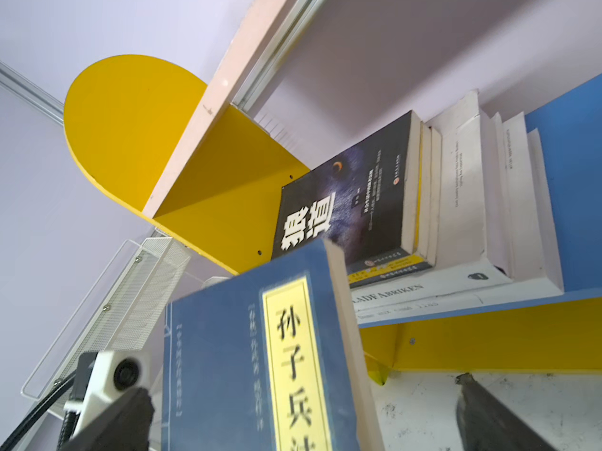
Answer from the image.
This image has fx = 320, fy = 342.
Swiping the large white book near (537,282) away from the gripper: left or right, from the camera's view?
right
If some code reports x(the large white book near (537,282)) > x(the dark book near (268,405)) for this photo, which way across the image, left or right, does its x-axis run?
right
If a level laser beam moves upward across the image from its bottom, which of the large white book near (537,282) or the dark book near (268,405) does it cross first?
the dark book
